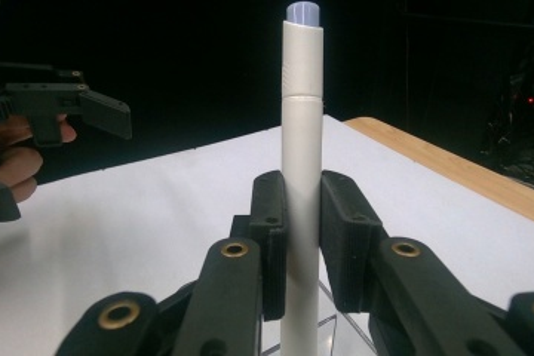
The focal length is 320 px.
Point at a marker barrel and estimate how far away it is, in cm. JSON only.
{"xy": [301, 149], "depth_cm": 9.4}
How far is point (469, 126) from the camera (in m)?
1.539
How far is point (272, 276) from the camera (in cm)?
7.4
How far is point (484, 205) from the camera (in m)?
0.361
